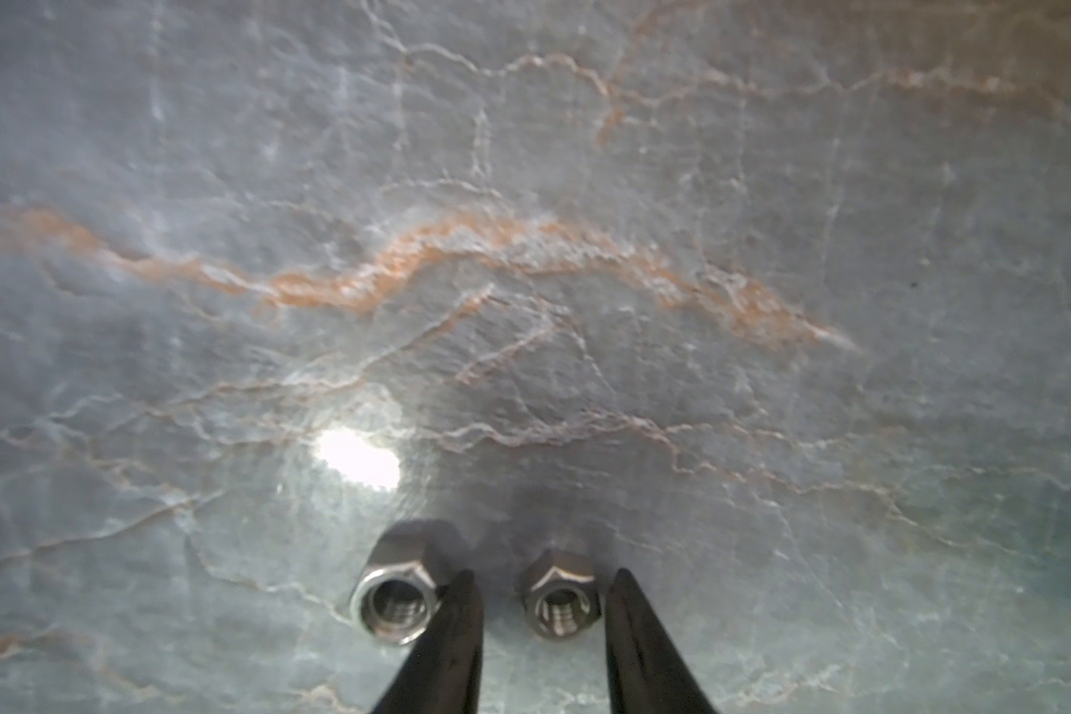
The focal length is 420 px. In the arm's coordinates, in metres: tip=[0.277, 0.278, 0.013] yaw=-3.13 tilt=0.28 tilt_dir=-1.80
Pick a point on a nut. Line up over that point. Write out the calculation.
Nut: pixel (407, 575)
Where the gripper would land: (542, 598)
Offset right in the picture ≈ -0.029 m
Offset up in the picture ≈ 0.009 m
Picture right, in the arm's axes = (cos(yaw), sin(yaw)) = (cos(-3.13), sin(-3.13)) = (-1.000, -0.012)
Picture up, in the arm's axes = (-sin(yaw), cos(yaw)) = (0.012, -1.000)
Move = offset right · picture right + offset up · picture up = -0.029 · (-1.000, -0.012) + 0.009 · (0.012, -1.000) = (0.029, -0.009) m
Goal = tip + move = (0.277, 0.278) + (0.029, -0.009) = (0.306, 0.269) m
Length of the move = √(0.029² + (-0.009)²) = 0.030 m
Lined up already (within 0.02 m)? 0.030 ≥ 0.02, so no
